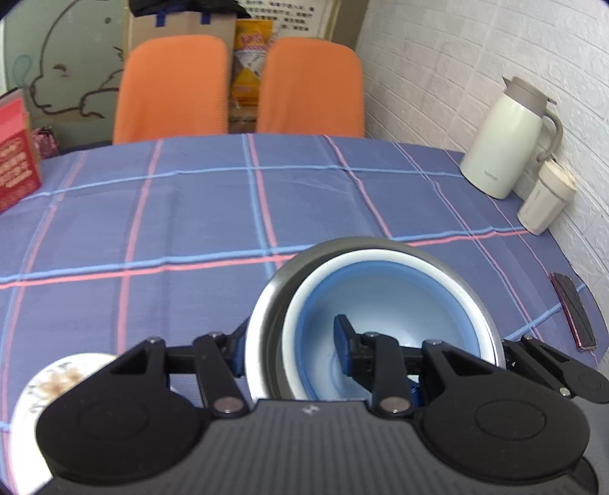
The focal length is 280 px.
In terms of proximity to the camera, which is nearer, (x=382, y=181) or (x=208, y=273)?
(x=208, y=273)

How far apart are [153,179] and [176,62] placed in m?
0.58

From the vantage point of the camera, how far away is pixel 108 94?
96.5cm

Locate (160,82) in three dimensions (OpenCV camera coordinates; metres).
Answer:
(-0.467, -0.517, 0.646)

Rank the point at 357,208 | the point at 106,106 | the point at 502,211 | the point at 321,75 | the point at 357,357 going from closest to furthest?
the point at 357,357
the point at 357,208
the point at 502,211
the point at 321,75
the point at 106,106

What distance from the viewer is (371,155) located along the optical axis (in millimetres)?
500

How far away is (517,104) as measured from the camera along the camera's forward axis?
38.8 cm

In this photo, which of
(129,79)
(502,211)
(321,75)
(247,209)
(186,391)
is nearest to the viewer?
(186,391)

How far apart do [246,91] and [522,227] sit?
1134 mm

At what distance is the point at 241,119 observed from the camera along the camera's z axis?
1027 millimetres

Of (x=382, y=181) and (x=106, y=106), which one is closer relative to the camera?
(x=382, y=181)

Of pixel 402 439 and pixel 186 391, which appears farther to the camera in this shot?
pixel 186 391

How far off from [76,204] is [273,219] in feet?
0.93

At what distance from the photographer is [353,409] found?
0.06 m

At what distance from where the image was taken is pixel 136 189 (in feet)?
1.06

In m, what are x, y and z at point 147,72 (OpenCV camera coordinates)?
(-0.506, -0.547, 0.617)

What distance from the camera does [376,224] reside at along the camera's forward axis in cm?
36.5

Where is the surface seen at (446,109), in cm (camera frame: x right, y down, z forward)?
(40.4, -44.2, 71.9)

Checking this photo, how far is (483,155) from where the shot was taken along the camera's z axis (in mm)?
485

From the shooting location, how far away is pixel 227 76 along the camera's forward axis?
70.0cm

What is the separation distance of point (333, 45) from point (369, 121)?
41.9cm

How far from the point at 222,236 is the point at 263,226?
4.9cm

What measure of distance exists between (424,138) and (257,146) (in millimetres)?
644
